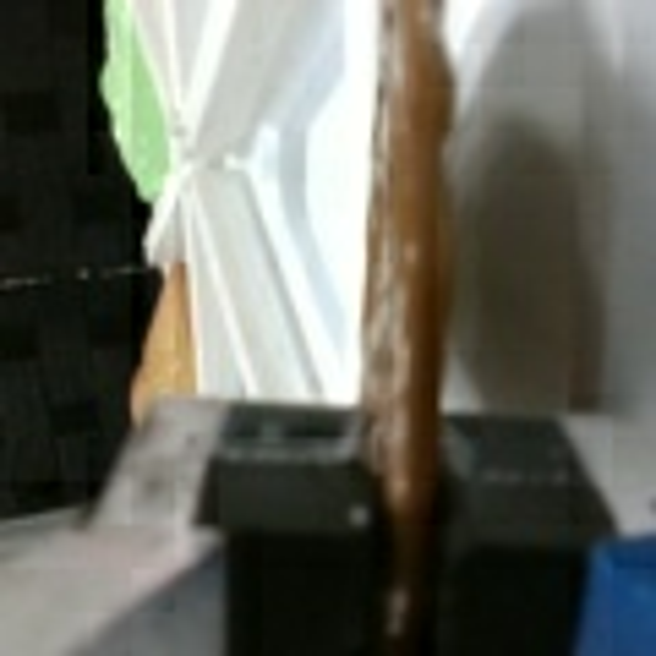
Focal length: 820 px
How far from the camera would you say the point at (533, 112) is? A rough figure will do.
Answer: About 3 in.
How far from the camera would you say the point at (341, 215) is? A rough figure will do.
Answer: About 6 in.
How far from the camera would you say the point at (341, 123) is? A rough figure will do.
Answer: About 5 in.
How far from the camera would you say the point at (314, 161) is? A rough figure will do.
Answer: About 6 in.
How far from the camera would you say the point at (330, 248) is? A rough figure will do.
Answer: About 6 in.
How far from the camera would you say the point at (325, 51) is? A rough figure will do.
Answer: About 5 in.
